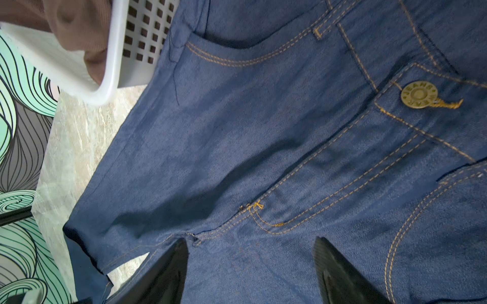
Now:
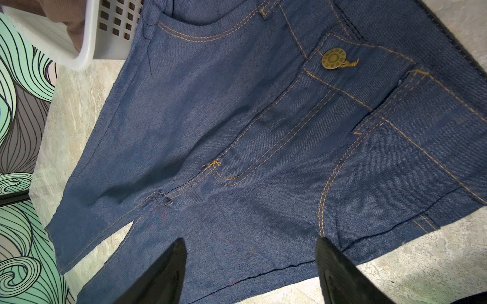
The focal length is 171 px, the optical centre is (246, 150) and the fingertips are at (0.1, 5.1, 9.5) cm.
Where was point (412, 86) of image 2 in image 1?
out of view
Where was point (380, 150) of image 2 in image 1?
[472, 202]
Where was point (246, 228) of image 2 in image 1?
[289, 275]
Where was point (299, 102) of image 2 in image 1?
[366, 142]
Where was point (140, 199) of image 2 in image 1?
[163, 237]
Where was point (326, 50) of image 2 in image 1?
[406, 83]
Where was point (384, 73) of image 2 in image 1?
out of view
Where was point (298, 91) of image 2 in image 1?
[364, 129]
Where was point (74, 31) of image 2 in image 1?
[92, 59]
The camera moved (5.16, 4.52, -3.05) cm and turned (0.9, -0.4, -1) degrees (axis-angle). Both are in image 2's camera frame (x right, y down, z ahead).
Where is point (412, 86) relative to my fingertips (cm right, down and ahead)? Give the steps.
Match in image 1: out of view, so can't triangulate
Depth ≈ 14.3 cm
Right of the camera ≈ 13.9 cm
Down from the camera ≈ -5.1 cm
Offset = (right, down, depth) - fingertips = (13.9, -5.1, 14.3) - (0.1, 5.1, 9.5) = (13.8, -10.2, 4.8) cm
Would the fingertips close on that exact spot? no
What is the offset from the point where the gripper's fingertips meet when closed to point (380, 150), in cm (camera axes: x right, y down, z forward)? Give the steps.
Match in image 1: (472, 202)
Lens distortion: small
Corrected for the turn = (472, 202) rotated by (-0.9, 0.4, 1) degrees = (476, 209)
Parallax in x = 476 - 380 = 96 px
Pixels from centre = 476 - 246 = 230 px
Depth = (focal length · move right - pixels from centre · move ahead) / parallax = (171 · 5.16 - 230 · (-3.05)) / 96 = (882.36 - (-701.5)) / 96 = 1583.86 / 96 = 16.5 cm
Right of the camera = (x - centre x) · depth / focal length = (380 - 246) · 16.5 / 171 = 12.9 cm
Down from the camera = (y - centre y) · depth / focal length = (150 - 150) · 16.5 / 171 = 0.0 cm
Offset = (right, down, depth) - fingertips = (12.9, 0.0, 16.5) - (0.1, 5.1, 9.5) = (12.8, -5.1, 7.0) cm
Would the fingertips close on that exact spot? no
